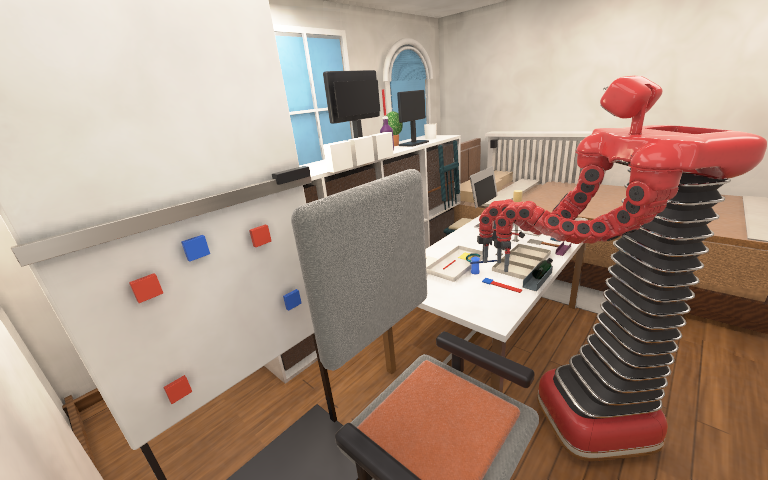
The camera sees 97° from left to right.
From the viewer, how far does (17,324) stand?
2.118 meters

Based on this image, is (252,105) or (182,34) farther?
(252,105)

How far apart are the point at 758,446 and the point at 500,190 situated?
9.568ft

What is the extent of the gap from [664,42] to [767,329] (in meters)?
2.595

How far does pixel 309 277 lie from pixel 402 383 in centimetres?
78.8

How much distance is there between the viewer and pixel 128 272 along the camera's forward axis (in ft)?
3.391

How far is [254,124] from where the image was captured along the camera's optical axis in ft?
4.030

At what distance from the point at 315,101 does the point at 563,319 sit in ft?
9.687

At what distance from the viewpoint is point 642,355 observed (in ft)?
5.145

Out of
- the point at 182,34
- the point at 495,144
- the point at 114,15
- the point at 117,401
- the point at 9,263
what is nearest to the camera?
the point at 114,15

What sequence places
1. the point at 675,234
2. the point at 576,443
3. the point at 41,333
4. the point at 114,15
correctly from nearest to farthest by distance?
1. the point at 114,15
2. the point at 675,234
3. the point at 576,443
4. the point at 41,333

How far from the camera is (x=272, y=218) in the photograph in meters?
1.359

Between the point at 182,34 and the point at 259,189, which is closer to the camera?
the point at 182,34

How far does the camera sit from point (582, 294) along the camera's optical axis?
10.065 feet

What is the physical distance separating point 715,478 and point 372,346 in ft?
6.620

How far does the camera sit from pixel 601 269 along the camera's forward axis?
295.4 centimetres

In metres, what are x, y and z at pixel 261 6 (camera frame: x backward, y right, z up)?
(-1.164, -0.420, 0.801)

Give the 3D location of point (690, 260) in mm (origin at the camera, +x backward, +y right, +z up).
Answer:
(-1389, 1255, -84)

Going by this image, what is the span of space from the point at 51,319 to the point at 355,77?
2.628m

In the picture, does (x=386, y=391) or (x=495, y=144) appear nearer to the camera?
(x=386, y=391)

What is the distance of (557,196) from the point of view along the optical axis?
11.580 ft

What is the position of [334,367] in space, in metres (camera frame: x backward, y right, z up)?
(-1.190, -0.174, -0.447)

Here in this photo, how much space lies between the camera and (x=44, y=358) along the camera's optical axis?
2246 mm
